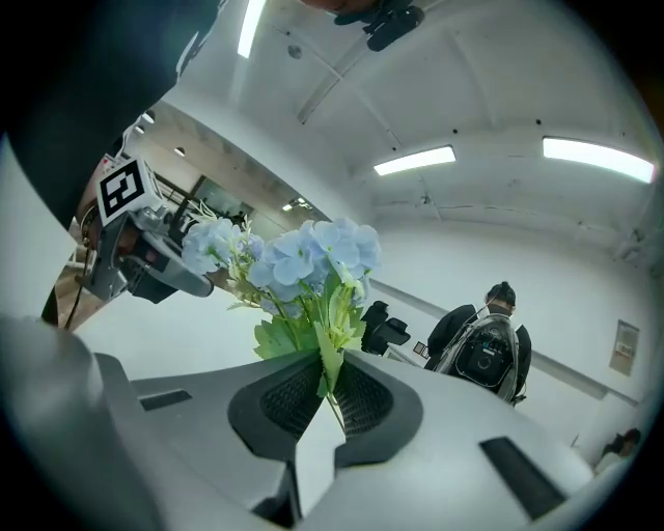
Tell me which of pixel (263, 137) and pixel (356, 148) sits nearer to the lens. pixel (263, 137)
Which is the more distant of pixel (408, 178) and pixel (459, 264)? pixel (408, 178)
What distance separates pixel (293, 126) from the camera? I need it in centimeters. 226cm
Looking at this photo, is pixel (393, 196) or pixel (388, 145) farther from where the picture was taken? pixel (393, 196)
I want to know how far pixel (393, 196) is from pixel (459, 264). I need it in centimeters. 208cm
